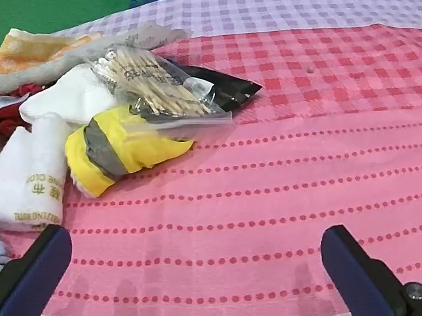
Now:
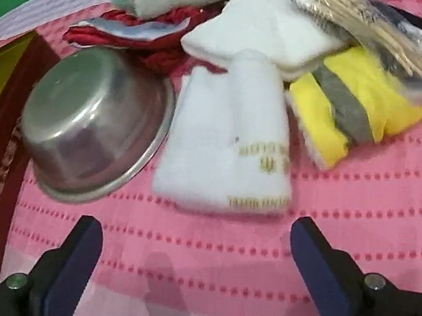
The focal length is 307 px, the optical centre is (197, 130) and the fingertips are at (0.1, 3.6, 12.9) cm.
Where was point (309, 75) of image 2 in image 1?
[83, 127]
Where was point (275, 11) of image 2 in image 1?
[86, 82]
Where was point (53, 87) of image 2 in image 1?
out of view
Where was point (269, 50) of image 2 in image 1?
[67, 112]
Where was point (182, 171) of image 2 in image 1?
out of view
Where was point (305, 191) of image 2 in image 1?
[79, 215]
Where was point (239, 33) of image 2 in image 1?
[52, 101]
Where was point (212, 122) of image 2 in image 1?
[17, 164]
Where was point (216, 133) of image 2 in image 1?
[17, 171]
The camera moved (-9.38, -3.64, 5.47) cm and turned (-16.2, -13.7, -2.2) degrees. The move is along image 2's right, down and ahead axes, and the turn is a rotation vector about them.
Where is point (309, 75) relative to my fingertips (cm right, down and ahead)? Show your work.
Match in image 1: (83, 127)
Lens distortion: too large to triangulate
Depth by eye: about 17.1 cm
Right of the camera: about 6.6 cm
Down from the camera: about -3.2 cm
From the fingertips = (right, down, depth) - fingertips = (6.6, -3.2, 17.1) - (0.1, 3.6, 12.9) = (6.5, -6.8, 4.2) cm
Between the fingers? no
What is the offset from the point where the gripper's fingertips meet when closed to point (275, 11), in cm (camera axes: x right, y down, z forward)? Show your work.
Match in image 1: (86, 82)
Lens distortion: too large to triangulate
Depth by eye: about 19.9 cm
Right of the camera: about 5.5 cm
Down from the camera: about -8.4 cm
From the fingertips = (right, down, depth) - fingertips = (5.5, -8.4, 19.9) - (0.1, 3.6, 12.9) = (5.4, -12.0, 7.0) cm
Between the fingers? no
